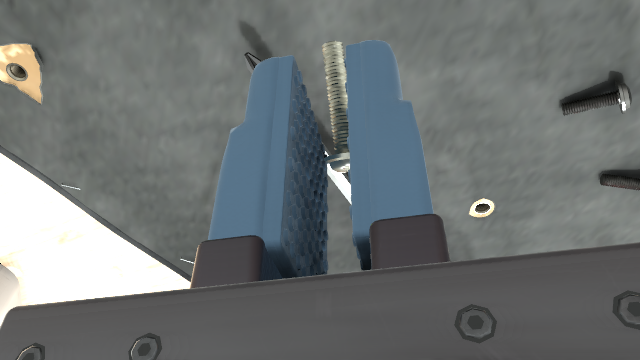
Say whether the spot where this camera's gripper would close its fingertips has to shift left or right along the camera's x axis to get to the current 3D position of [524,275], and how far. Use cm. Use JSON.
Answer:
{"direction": "right", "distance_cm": 2.2}

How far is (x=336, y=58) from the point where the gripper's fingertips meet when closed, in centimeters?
1.7

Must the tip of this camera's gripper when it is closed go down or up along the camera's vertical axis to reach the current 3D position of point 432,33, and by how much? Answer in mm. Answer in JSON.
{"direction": "up", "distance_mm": 41}

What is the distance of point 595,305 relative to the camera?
0.059 m

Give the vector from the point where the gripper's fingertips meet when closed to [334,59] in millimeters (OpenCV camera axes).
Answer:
(0, -15, 9)

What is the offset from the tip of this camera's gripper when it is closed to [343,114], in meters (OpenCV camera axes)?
(0.002, 0.000, 0.007)

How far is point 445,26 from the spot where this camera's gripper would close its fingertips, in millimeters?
96

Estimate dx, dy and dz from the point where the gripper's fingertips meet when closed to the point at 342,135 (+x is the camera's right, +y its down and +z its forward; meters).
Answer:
(0.002, 0.006, 0.007)

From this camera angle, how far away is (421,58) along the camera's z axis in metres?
0.212

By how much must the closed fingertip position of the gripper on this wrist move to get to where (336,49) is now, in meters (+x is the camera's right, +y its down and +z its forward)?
(0.001, -0.018, 0.009)

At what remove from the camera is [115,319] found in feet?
0.238

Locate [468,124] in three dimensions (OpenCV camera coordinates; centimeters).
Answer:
(6.9, -2.6, 23.4)

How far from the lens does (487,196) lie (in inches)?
10.41

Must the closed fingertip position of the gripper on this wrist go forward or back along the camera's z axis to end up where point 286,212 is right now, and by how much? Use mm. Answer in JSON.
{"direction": "back", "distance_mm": 40}

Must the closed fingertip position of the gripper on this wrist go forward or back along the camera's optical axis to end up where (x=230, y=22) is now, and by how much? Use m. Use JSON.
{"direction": "forward", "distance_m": 0.074}

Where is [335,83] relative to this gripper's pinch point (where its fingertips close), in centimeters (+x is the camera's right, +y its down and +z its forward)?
(0.0, -0.8, 0.8)

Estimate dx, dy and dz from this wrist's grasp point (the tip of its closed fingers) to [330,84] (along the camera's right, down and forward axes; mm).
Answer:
(-1, -8, 9)

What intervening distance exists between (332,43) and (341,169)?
0.035 metres
